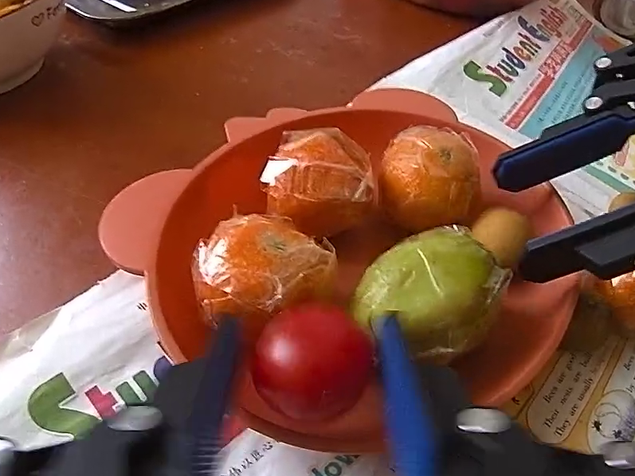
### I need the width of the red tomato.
28 mm.

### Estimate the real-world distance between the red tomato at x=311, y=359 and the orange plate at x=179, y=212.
81 mm.

